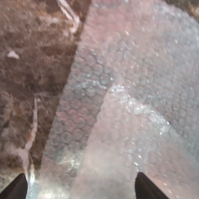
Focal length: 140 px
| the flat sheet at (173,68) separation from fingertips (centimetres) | 17.4 |
